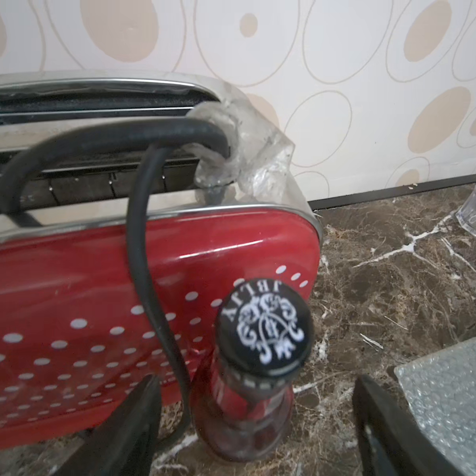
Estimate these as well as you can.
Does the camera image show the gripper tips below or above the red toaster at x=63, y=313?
Below

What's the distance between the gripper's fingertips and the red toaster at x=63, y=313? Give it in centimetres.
Around 8.3 centimetres

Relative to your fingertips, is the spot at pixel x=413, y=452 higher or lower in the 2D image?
Lower

